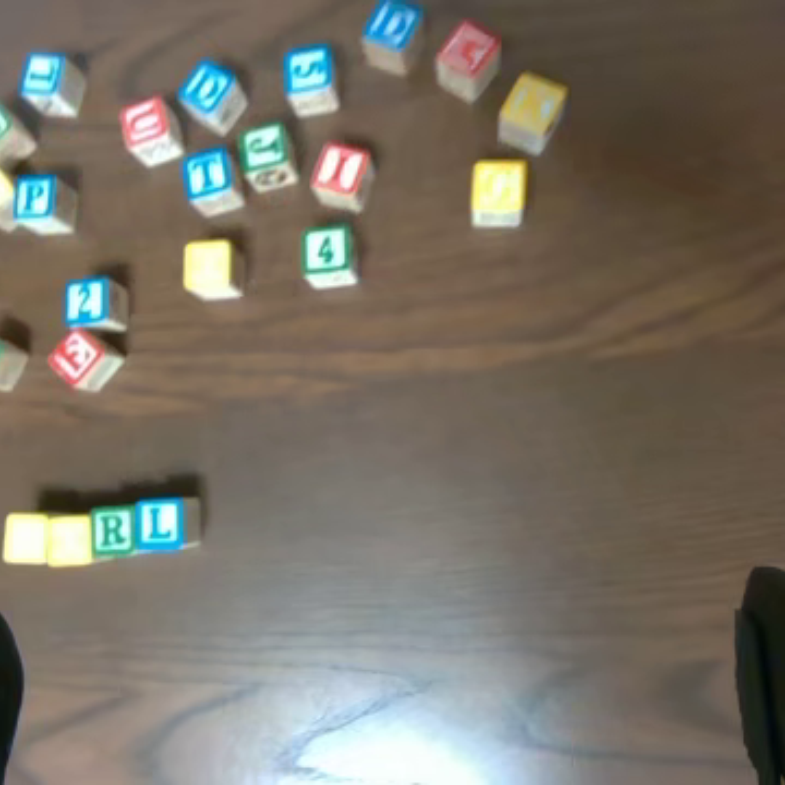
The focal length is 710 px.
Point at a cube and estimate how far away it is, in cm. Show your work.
Position in the image: (533, 107)
Edges: (506, 100), (554, 125)
Size in the image = √((554 - 506)² + (125 - 100)²) = 54 px
Actual size ≈ 3.4 cm
Distance from the camera = focal length × actual size / size in the image = 710 × 3.4 / 54 = 44.7 cm
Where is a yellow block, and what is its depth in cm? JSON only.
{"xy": [25, 524], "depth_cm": 45.4}
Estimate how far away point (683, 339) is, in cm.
42.7
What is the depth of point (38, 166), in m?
0.525
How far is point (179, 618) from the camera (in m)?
0.459
